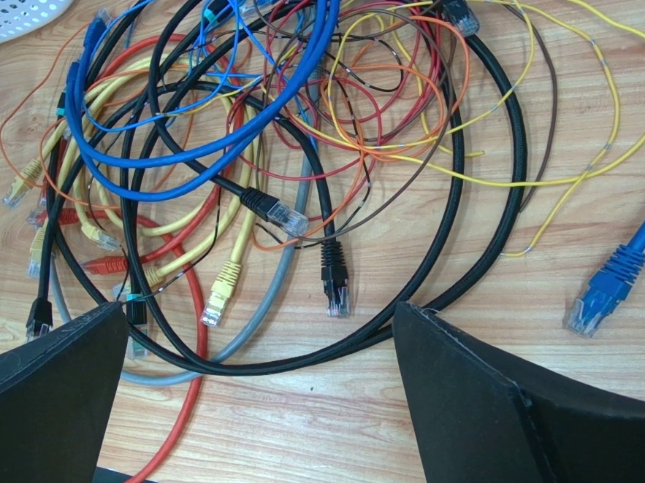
Based on the photo, the length of the plug at (611,281) is estimated at 4.4 cm.
Along the camera's viewing axis, the plug at (611,281) is 20.6 cm out.
